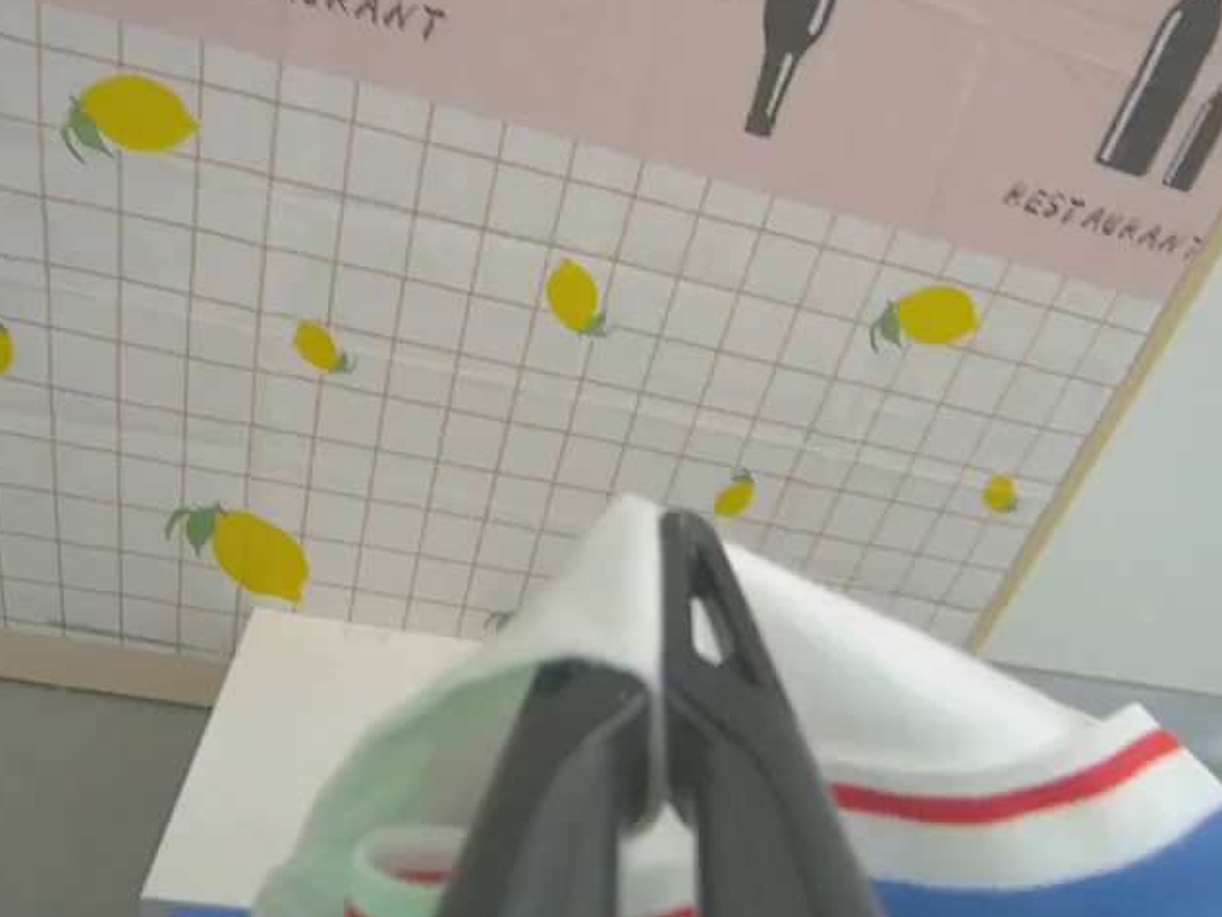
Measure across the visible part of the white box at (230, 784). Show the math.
True size ≈ 28.8 cm
Edges: (142, 887), (367, 626)
Size in pixels = √((367 − 142)² + (887 − 626)²) = 345 px
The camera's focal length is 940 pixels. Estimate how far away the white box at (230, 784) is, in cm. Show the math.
Distance from the camera = focal length × true size ÷ size in pixels = 940 × 28.8 ÷ 345 = 78.5 cm
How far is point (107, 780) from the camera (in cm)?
82.6
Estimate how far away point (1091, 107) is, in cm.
67.1
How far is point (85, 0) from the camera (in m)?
0.577
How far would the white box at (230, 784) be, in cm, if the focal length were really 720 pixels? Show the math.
Distance from the camera = focal length × true size ÷ size in pixels = 720 × 28.8 ÷ 345 = 60.1 cm
